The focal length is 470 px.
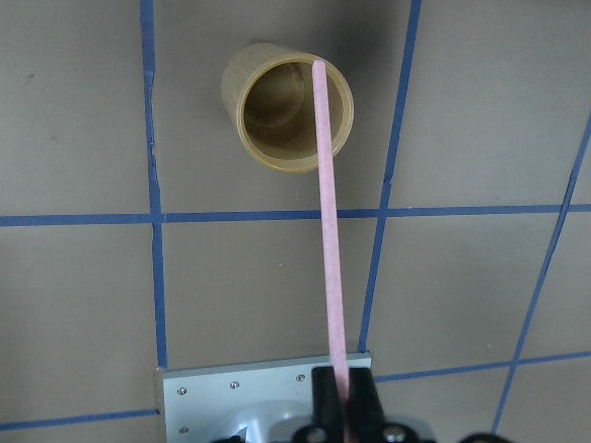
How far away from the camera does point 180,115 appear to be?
42.9 cm

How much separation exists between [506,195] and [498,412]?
0.356 metres

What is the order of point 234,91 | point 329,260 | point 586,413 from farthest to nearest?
point 586,413 > point 234,91 > point 329,260

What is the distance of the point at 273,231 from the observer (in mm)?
495

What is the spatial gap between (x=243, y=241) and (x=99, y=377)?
0.726ft

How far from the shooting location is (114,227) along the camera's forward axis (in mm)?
457

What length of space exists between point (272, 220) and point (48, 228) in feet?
0.693

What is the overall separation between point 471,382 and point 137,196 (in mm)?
514

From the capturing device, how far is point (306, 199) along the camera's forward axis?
1.604ft

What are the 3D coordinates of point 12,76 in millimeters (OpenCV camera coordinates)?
(-230, -118, 388)

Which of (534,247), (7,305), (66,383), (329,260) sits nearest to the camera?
(329,260)

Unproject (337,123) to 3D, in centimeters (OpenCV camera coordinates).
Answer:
(3.0, -7.2, 34.6)

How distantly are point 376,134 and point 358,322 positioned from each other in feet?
0.757

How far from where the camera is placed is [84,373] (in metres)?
0.513

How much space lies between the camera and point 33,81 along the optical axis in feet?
1.289

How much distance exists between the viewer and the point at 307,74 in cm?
39.8

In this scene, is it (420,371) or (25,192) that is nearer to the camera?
(25,192)

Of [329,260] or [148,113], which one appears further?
[148,113]

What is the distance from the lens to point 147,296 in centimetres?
49.4

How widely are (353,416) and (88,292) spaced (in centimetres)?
40.3

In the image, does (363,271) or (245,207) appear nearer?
(245,207)

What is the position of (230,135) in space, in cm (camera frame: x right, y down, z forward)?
(-6.1, -8.1, 44.6)

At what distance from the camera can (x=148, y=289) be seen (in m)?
0.491
